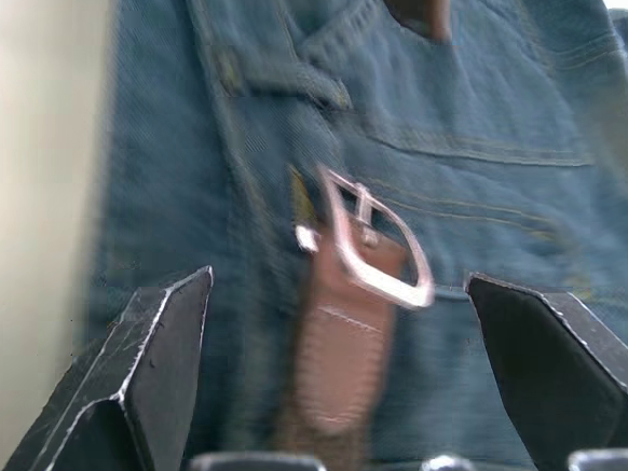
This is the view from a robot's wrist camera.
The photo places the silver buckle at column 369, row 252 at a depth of 12.6cm.
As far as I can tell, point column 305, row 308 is 11.2cm from the camera.
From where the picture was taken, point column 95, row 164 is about 11.6cm away.
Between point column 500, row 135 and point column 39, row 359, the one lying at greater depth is point column 500, row 135.
